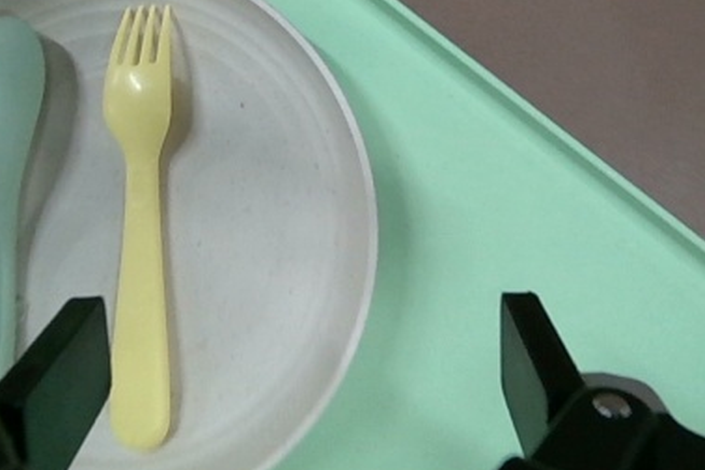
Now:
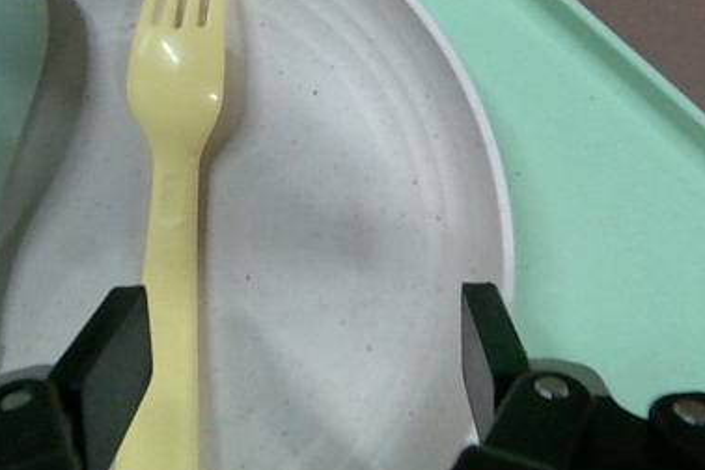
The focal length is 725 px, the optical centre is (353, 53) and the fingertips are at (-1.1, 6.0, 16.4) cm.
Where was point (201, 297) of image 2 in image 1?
[166, 258]
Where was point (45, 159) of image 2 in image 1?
[51, 165]
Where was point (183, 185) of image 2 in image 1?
[148, 178]
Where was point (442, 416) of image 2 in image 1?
[339, 333]
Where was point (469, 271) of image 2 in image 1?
[354, 229]
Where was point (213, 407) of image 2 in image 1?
[178, 338]
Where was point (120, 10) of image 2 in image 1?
[98, 53]
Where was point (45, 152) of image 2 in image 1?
[50, 160]
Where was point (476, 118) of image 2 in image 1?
[346, 116]
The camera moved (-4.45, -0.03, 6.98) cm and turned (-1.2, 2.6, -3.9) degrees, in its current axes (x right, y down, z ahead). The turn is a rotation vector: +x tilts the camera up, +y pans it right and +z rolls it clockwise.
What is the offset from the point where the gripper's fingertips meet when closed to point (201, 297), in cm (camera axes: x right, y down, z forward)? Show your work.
Same point in image 1: (166, 258)
Lens distortion: small
With the camera's turn undone = (166, 258) rotated by (1.2, -2.6, 3.9) degrees = (118, 230)
Disparity in x = 118 − 201 = -83 px
Pixels from centre = 118 − 353 = -235 px
Depth = (focal length × move right − pixels from centre × move ahead) / disparity = (725 × (-4.45) − (-235) × 6.98) / (-83) = (-3226.25 − (-1640.3)) / (-83) = -1585.95 / (-83) = 19.1 cm
Right of the camera = (x − centre x) × depth / focal length = (201 − 353) × 19.1 / 725 = -4.0 cm
Down from the camera = (y − centre y) × depth / focal length = (297 − 53) × 19.1 / 725 = 6.4 cm
From the fingertips = (right, down, depth) − fingertips = (-4.0, 6.4, 19.1) − (-1.1, 6.0, 16.4) = (-2.9, 0.4, 2.7) cm
Between the fingers? no
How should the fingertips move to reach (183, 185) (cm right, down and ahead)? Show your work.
Same point in image 1: (148, 178)
Lens distortion: small
With the camera's turn undone = (148, 178) rotated by (1.2, -2.6, 3.9) degrees = (105, 149)
Disparity in x = 105 − 183 = -78 px
Pixels from centre = 105 − 353 = -248 px
Depth = (focal length × move right − pixels from centre × move ahead) / disparity = (725 × (-4.45) − (-248) × 6.98) / (-78) = (-3226.25 − (-1731.04)) / (-78) = -1495.21 / (-78) = 19.2 cm
Right of the camera = (x − centre x) × depth / focal length = (183 − 353) × 19.2 / 725 = -4.5 cm
Down from the camera = (y − centre y) × depth / focal length = (185 − 53) × 19.2 / 725 = 3.5 cm
From the fingertips = (right, down, depth) − fingertips = (-4.5, 3.5, 19.2) − (-1.1, 6.0, 16.4) = (-3.4, -2.5, 2.8) cm
Between the fingers? no
